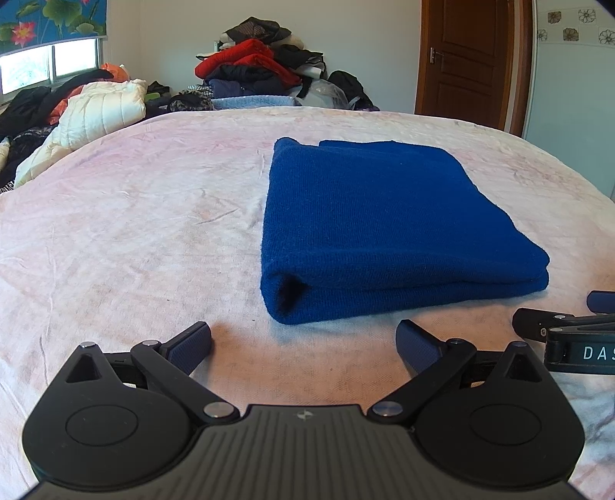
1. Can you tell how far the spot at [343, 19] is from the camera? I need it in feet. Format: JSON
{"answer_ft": 5.6}
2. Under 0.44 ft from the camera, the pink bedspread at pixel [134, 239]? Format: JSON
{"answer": false}
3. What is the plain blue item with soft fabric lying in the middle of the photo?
It is a folded piece of blue cloth.
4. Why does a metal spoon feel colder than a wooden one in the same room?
Metal conducts heat away from your hand faster than wood does.
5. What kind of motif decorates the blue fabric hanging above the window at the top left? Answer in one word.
Floral
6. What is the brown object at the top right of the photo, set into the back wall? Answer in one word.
Door
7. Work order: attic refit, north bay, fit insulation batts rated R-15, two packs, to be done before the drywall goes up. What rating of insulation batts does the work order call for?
R-15 batts
